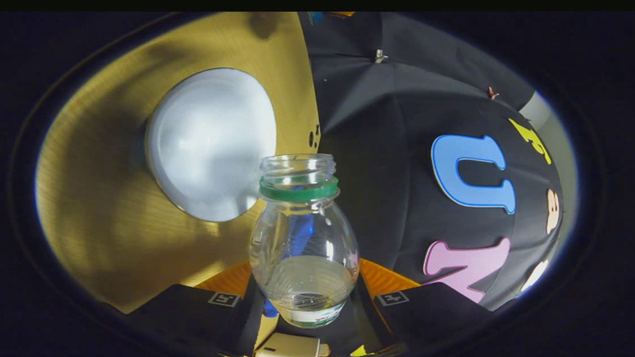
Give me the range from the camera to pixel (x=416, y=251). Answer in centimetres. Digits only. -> 33.5
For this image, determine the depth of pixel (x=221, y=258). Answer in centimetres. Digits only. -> 13.3
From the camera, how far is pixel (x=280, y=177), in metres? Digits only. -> 0.083
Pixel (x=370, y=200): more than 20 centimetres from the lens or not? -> Yes.
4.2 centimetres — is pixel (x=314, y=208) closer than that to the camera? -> No.
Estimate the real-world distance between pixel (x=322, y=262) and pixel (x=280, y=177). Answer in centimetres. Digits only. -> 5.5
